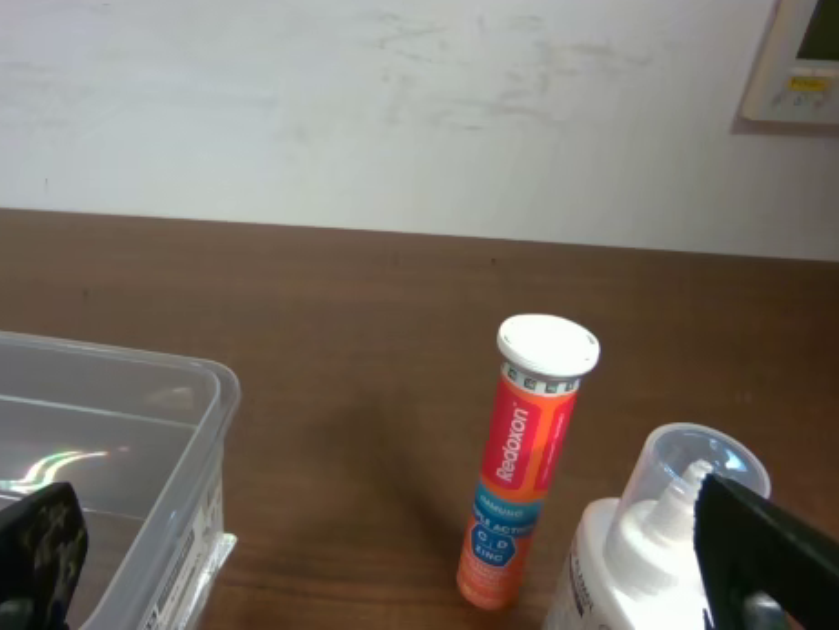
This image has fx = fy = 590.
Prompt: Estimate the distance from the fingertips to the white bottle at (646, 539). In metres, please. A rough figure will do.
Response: 0.11 metres.

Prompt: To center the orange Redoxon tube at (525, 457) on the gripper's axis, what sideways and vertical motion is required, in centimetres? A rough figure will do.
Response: 6 centimetres right, 7 centimetres down.

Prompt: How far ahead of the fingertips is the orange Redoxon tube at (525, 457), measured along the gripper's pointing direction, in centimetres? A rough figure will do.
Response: 10 centimetres.

